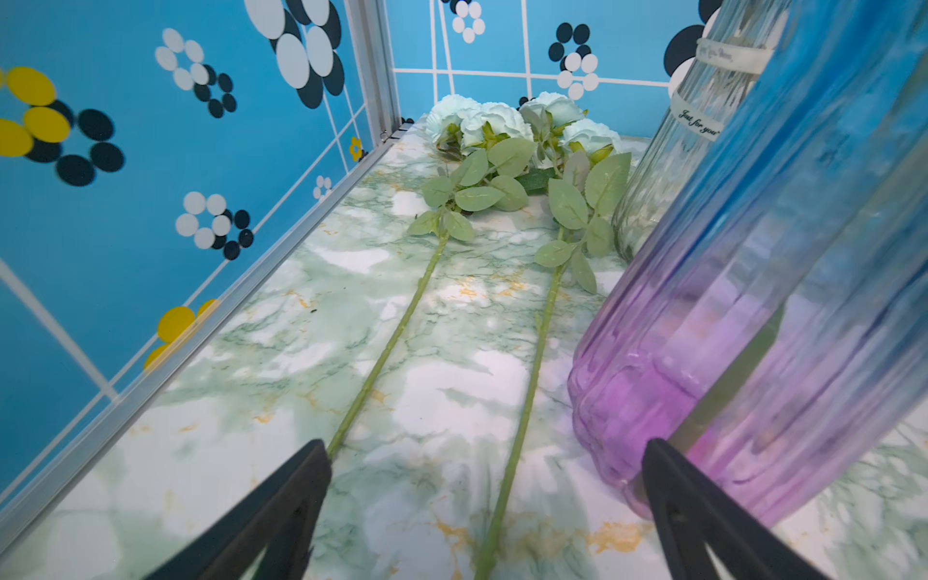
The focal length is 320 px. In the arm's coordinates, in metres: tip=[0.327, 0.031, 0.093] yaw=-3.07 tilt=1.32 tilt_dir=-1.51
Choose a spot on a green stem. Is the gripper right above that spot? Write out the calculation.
Green stem: at (336, 443)
Going straight down, the gripper lands at: (473, 534)
Error right in the picture ≈ -0.074 m
Error up in the picture ≈ 0.036 m
Picture right, in the arm's axes = (cos(yaw), sin(yaw)) = (cos(-3.07), sin(-3.07)) = (-0.997, -0.072)
Picture up, in the arm's axes = (-sin(yaw), cos(yaw)) = (0.072, -0.997)
Move = error right · picture right + error up · picture up = -0.074 · (-0.997, -0.072) + 0.036 · (0.072, -0.997) = (0.076, -0.031) m
New position = tip + move = (0.327, 0.031) + (0.076, -0.031) = (0.403, 0.000) m
Length of the move = √(0.076² + (-0.031)²) = 0.082 m
Lined up (within 0.02 m)? 0.082 ≥ 0.02, so no
